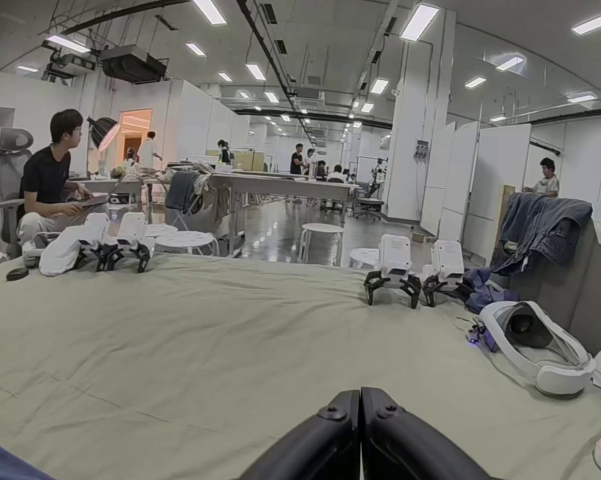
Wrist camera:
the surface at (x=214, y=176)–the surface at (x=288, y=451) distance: 2.4 m
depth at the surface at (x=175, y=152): 6.5 m
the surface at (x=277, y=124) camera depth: 7.5 m
